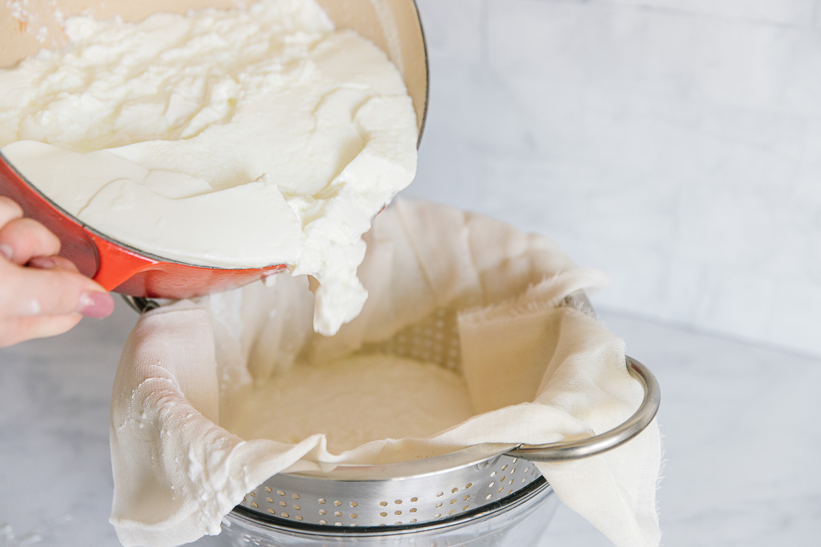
1. In the actual world, the metal colander located at (x=431, y=475) is how far from the colander handle located at (x=606, y=437)?
84 millimeters.
